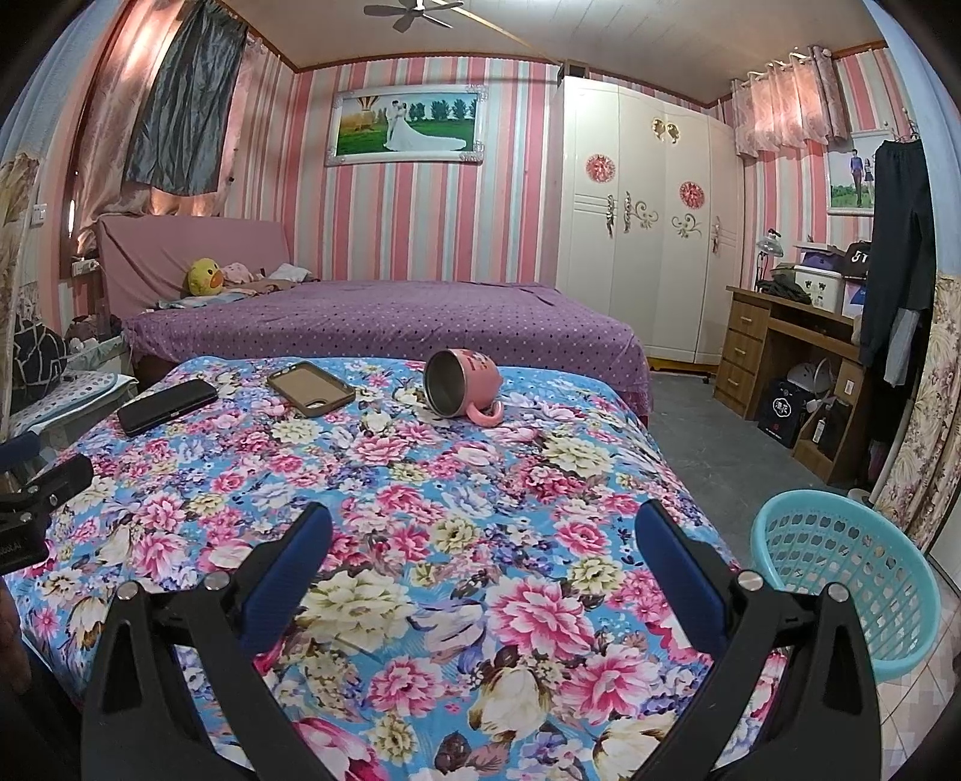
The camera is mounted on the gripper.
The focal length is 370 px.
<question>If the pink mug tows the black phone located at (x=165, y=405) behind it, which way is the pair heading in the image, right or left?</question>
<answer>right</answer>
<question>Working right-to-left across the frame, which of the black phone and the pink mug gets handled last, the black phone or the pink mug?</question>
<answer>the black phone</answer>
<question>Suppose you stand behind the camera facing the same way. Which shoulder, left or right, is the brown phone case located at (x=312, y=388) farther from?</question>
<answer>right</answer>
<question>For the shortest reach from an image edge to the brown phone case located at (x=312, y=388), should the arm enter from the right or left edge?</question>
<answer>left</answer>
